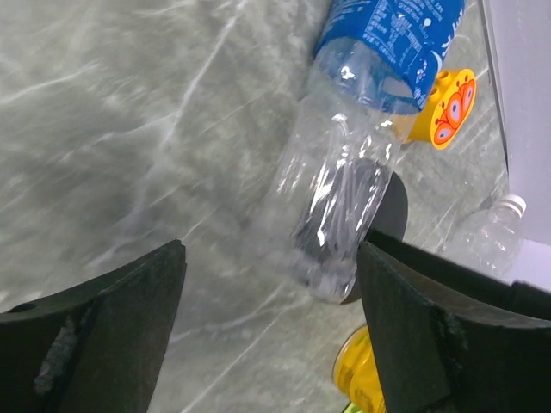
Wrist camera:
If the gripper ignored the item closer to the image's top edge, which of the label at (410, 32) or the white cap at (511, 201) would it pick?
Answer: the white cap
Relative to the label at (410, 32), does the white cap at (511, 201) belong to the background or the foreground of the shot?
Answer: the background
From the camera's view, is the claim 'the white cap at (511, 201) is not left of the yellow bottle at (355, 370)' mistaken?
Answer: no
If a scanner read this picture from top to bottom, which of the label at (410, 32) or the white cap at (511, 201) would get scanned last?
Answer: the white cap
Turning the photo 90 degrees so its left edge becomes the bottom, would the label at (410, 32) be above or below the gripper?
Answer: above
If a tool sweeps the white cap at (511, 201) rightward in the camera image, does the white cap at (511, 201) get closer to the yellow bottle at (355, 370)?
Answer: no
